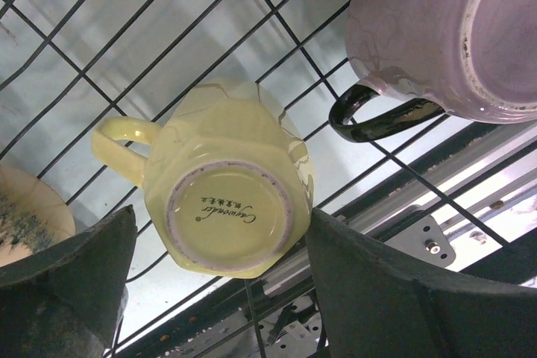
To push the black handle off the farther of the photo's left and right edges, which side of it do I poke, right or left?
right

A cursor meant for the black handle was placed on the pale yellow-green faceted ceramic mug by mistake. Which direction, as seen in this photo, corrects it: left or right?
right

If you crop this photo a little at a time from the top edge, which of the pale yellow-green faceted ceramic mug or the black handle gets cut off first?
the black handle

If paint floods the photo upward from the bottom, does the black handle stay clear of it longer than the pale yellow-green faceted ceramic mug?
yes

